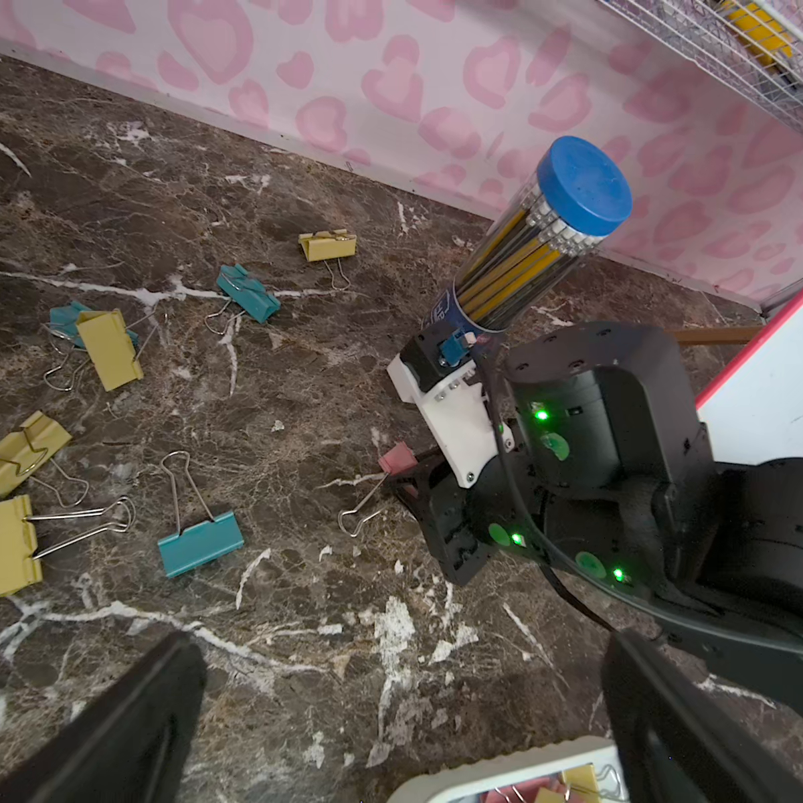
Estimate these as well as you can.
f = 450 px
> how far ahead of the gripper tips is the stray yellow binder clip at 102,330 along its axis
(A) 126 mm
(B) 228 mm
(B) 228 mm
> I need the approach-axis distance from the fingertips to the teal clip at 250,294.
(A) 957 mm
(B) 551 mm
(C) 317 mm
(C) 317 mm
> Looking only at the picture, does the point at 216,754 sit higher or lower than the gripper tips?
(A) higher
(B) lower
(B) lower
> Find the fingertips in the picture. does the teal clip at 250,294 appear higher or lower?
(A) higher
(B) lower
(A) higher
